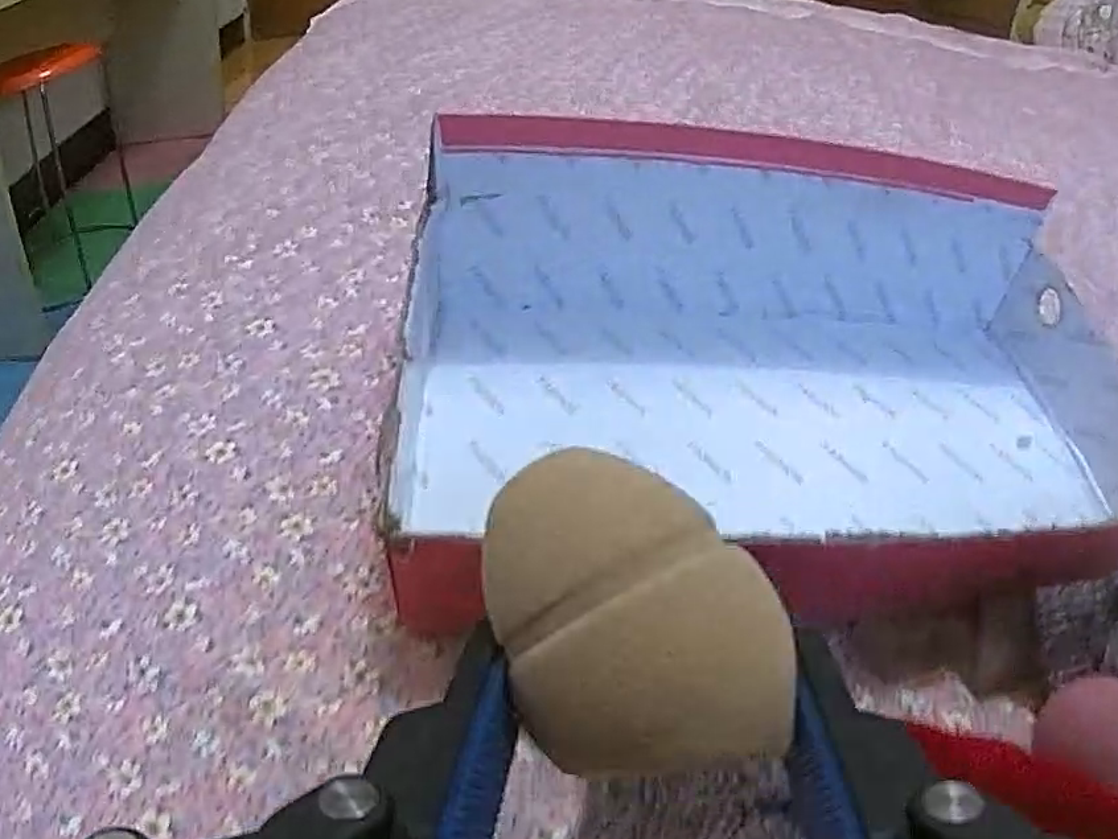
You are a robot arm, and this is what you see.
the tan foam egg at [648, 634] depth from viewpoint (millimeters): 99
width of the tan foam egg at [648, 634] in scene (millimeters): 37
